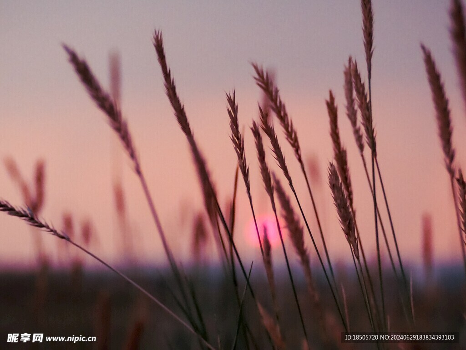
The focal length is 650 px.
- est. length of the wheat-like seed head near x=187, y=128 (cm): 9.5
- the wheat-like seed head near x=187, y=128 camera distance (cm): 31.9
